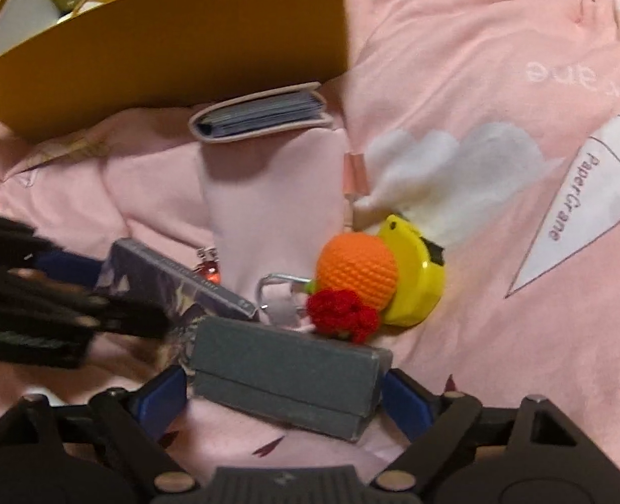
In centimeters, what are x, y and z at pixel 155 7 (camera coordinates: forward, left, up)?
(16.6, 8.3, 14.0)

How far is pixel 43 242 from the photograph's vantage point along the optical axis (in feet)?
0.55

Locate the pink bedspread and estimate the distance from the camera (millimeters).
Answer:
[517,71], 171 millimeters

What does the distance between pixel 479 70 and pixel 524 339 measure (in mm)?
149

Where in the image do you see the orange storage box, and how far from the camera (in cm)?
(171, 41), 19.5 cm

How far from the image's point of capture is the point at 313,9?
7.14 inches

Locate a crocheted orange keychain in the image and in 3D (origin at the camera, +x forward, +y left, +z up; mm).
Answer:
[354, 267], at (171, -20, -7)

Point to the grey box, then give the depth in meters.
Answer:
(286, 378), 0.123 meters

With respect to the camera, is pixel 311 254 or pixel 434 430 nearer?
pixel 434 430

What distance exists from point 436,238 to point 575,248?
83mm

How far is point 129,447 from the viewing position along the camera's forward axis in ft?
0.19

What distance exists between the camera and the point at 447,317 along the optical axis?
16.9 centimetres

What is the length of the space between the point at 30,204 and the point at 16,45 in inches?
4.84

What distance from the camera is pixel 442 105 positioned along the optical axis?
0.19m

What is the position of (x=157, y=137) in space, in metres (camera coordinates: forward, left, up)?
(0.249, 0.109, 0.085)

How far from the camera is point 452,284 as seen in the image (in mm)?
180

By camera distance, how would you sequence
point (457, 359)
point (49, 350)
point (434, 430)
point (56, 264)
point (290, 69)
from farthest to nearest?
point (290, 69) → point (56, 264) → point (457, 359) → point (49, 350) → point (434, 430)

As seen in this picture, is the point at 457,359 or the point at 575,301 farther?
the point at 457,359

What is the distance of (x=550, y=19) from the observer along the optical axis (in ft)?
0.73

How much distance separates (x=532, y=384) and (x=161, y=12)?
0.25 metres

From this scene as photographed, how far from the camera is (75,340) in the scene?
0.12m
